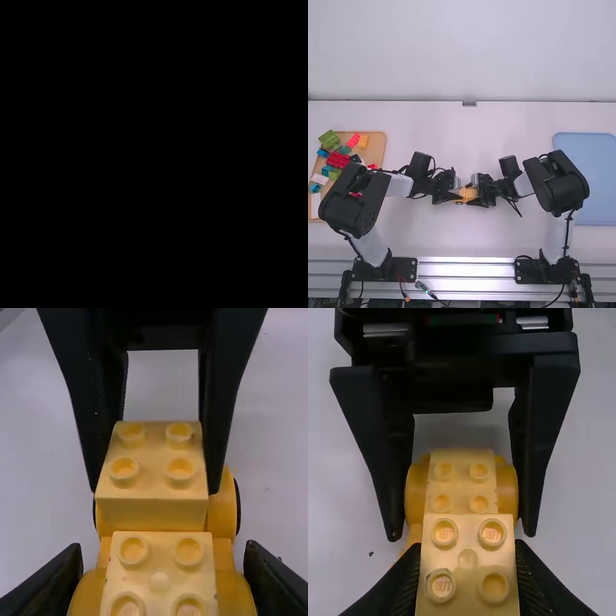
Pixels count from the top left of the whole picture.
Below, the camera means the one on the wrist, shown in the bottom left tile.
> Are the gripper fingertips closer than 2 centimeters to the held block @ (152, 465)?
no
